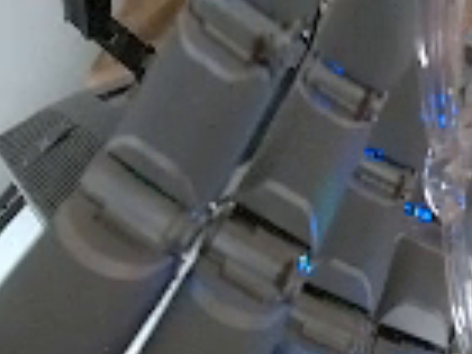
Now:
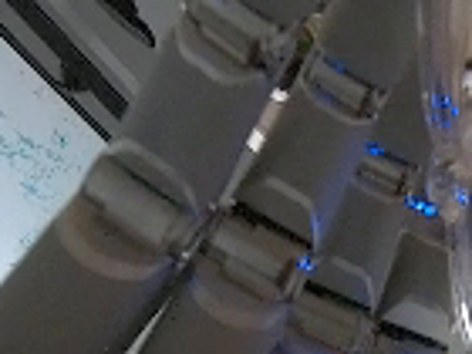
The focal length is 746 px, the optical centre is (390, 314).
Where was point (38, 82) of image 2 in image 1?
hidden
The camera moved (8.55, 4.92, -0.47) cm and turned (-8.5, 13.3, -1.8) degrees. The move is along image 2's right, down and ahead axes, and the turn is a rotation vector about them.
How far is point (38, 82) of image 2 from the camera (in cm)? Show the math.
Match in image 1: hidden, so can't triangulate
Estimated depth ≈ 193.3 cm
